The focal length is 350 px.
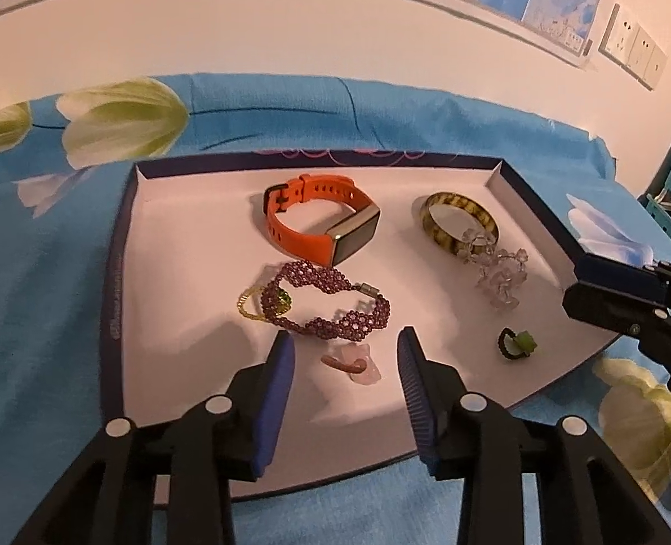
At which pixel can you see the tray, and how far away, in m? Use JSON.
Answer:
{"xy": [122, 247], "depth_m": 0.151}

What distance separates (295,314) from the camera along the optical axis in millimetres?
171

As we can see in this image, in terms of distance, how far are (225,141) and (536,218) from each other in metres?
0.275

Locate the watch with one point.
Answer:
(322, 225)

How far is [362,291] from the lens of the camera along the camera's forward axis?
187mm

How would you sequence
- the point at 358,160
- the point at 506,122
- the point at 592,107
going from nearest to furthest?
the point at 358,160
the point at 506,122
the point at 592,107

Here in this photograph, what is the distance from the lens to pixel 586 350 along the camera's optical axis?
190 millimetres

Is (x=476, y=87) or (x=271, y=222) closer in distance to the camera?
(x=271, y=222)

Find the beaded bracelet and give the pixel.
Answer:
(324, 307)

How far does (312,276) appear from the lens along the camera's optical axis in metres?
0.185

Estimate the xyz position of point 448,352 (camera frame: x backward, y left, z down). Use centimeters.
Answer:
(-17.3, -5.9, 4.3)

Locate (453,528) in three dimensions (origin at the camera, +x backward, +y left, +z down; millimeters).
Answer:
(-114, -50, 113)

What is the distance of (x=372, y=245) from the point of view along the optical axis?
0.698ft

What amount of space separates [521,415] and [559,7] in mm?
437

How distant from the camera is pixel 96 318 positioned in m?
0.142

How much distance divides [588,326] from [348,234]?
192 mm

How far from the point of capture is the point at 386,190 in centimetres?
25.0

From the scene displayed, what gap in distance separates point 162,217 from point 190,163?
0.038 meters

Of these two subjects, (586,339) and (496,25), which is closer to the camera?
(586,339)

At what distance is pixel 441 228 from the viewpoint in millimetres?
236
